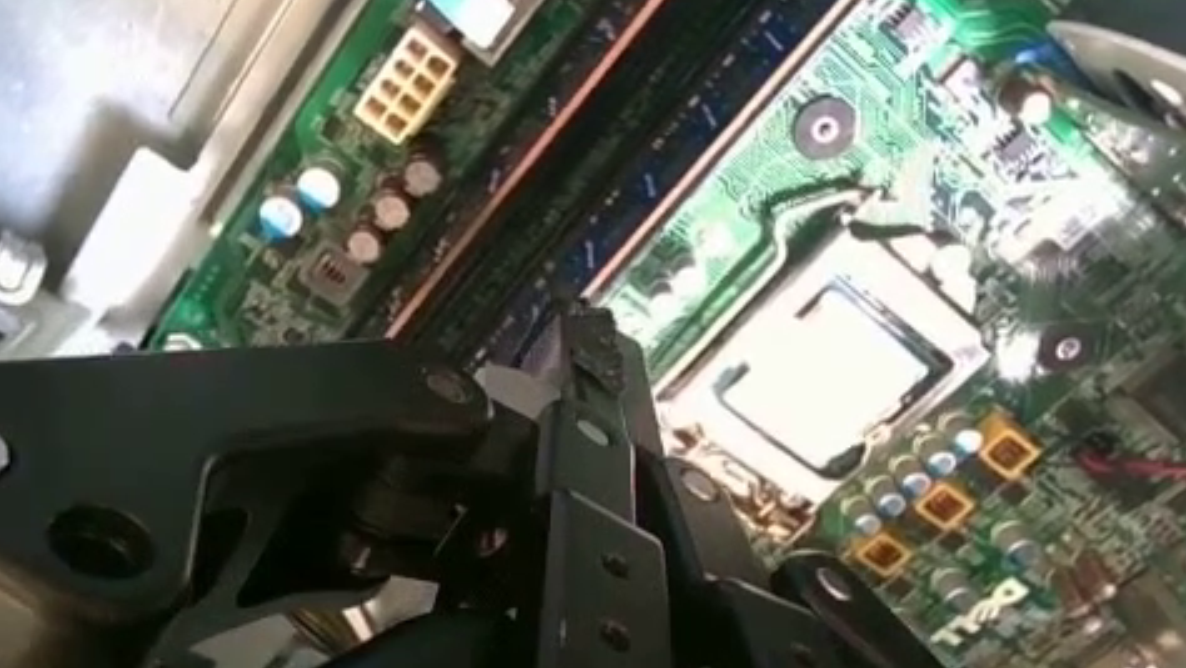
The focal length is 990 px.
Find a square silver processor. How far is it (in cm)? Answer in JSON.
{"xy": [854, 346], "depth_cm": 20.6}
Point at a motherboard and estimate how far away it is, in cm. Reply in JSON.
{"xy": [927, 121], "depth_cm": 18.6}
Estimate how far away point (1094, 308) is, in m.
0.206
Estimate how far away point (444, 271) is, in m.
0.167
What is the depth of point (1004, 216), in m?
0.196
